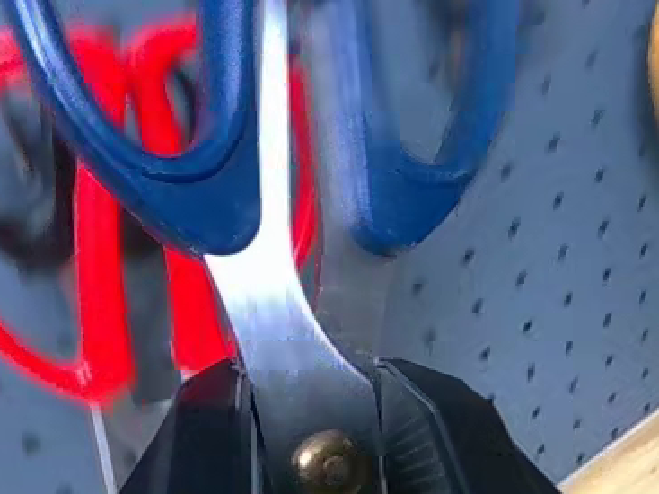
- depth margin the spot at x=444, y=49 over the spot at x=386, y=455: 13.4 cm.
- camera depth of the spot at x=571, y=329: 30.6 cm.
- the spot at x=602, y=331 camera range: 31.8 cm.
